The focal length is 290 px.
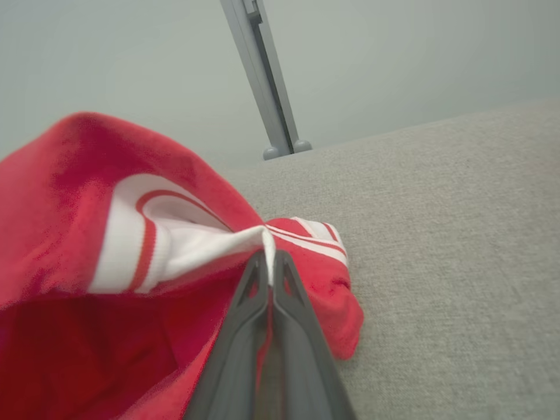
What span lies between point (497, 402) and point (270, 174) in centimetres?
25.3

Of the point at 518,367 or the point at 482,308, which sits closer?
the point at 518,367

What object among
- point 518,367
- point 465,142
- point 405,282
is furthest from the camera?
point 465,142

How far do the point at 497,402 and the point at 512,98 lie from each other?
0.640m

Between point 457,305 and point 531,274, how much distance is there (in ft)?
0.132

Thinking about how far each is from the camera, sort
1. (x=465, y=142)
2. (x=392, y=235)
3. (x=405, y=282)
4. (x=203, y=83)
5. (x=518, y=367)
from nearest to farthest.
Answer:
(x=518, y=367), (x=405, y=282), (x=392, y=235), (x=465, y=142), (x=203, y=83)

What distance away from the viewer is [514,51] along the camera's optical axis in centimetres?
51.7

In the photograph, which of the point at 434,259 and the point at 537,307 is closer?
the point at 537,307

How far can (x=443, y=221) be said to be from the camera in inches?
7.22

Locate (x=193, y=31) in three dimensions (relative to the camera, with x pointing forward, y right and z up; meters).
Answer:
(0.545, -0.159, 0.329)

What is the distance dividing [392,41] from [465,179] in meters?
0.423

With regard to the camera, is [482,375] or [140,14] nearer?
[482,375]

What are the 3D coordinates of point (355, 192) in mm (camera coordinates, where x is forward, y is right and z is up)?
(235, 60, 14)

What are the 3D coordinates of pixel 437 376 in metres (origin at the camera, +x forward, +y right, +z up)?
(0.117, 0.066, -0.070)

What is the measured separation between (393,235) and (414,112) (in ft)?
1.652

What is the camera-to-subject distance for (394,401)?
0.114 m

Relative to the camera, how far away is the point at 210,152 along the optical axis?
697 mm

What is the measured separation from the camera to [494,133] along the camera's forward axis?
9.98 inches

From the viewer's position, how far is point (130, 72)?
596 millimetres

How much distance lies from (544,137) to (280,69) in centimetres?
45.3

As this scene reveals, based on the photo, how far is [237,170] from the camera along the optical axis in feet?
1.153

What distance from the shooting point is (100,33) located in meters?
0.554

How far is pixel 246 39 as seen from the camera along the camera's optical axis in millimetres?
552
